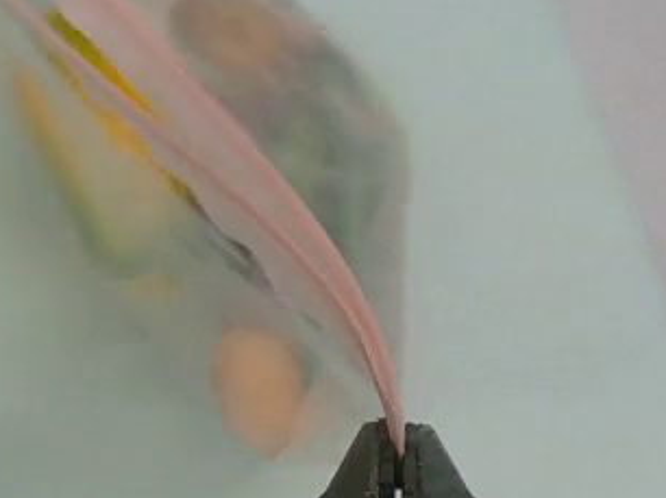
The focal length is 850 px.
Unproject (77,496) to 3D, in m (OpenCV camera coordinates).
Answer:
(-0.118, 0.115, 0.393)

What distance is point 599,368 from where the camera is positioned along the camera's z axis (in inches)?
24.59

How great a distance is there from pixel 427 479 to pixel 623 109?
603mm

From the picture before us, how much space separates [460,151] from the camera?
61.9cm

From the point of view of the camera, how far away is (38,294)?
0.420 metres

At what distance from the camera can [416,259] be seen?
22.13 inches

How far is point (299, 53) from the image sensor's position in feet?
1.842

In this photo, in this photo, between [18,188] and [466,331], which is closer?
[18,188]

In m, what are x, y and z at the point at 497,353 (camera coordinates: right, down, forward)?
(0.113, 0.072, 0.573)

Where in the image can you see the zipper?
(360, 344)

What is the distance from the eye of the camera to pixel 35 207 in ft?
1.429

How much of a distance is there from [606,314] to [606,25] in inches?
8.74

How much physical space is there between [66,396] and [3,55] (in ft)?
0.579

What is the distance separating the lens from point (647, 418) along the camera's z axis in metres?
0.636

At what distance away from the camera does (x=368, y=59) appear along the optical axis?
1.960ft

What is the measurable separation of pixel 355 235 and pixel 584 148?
255mm

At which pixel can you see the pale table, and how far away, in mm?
[571,366], 609 mm
